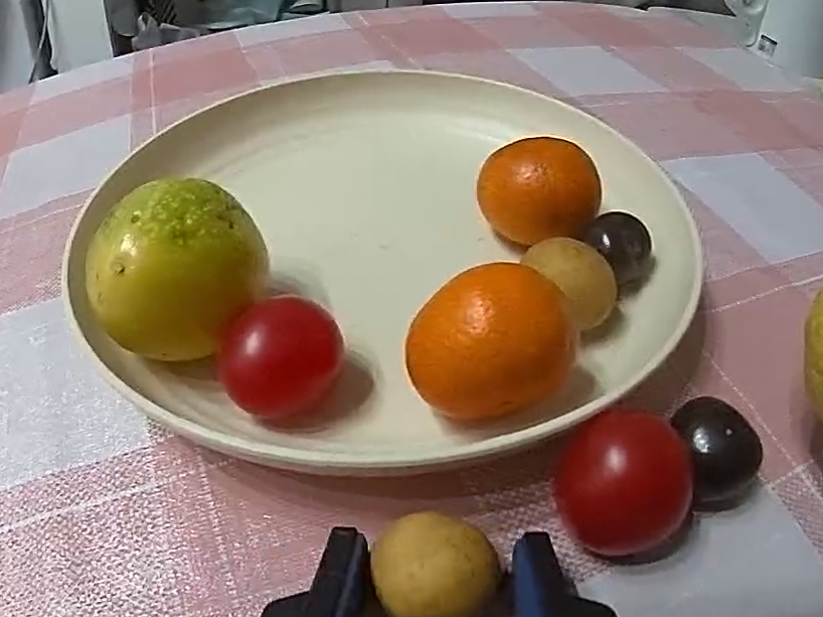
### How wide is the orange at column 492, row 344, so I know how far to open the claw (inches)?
1.8 inches.

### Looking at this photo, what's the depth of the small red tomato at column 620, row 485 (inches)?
5.7 inches.

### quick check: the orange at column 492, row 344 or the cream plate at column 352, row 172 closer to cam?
The orange.

